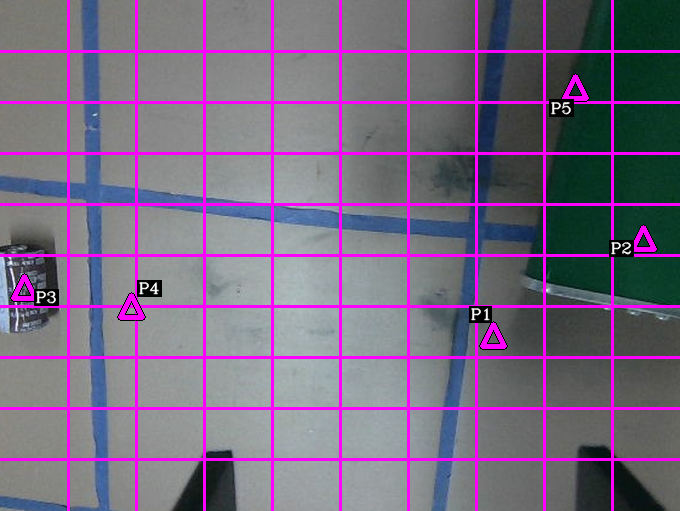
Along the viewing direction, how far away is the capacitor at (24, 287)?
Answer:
Close to 35.3 cm.
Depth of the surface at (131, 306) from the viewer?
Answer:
That's 37.9 cm.
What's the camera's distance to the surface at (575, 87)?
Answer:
The surface at (575, 87) sits about 26.3 cm away.
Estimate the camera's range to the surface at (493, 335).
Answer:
The camera is 36.0 cm from the surface at (493, 335).
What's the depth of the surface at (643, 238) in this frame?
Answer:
Roughly 26.8 cm.
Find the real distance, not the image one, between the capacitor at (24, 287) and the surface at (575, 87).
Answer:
I'd say 33.5 cm.
